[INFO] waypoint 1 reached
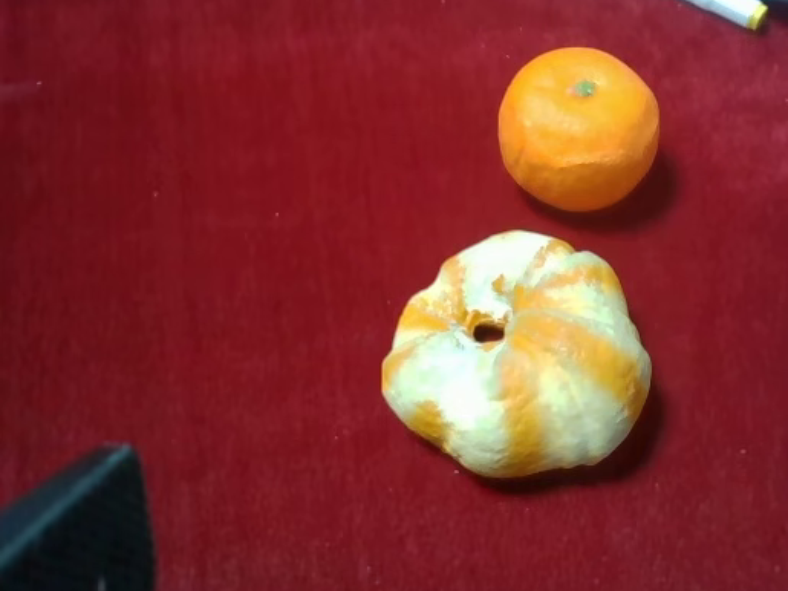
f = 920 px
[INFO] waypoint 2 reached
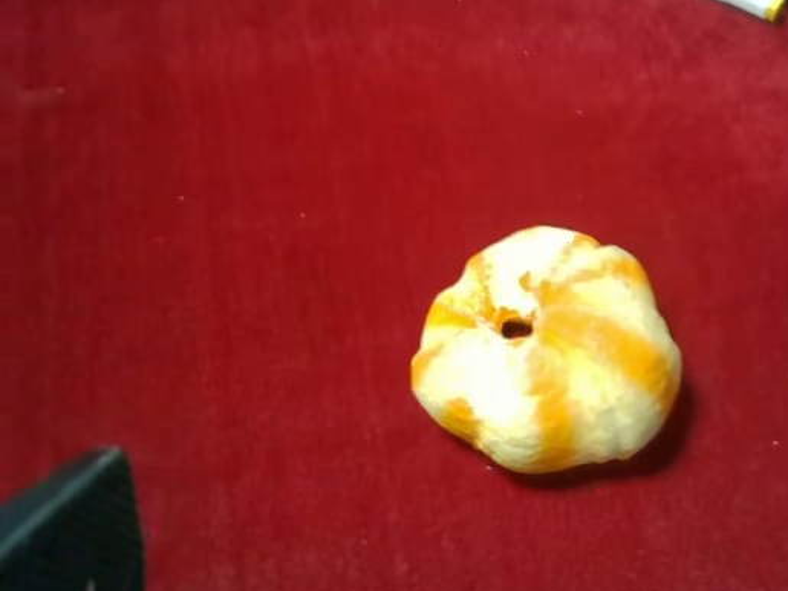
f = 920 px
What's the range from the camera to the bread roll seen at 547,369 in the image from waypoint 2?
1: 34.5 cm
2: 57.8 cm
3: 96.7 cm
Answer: 1
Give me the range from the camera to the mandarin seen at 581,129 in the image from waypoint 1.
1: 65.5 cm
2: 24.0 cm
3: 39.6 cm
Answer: 3
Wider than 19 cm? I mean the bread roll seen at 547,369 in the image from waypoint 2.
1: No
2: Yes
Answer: 1
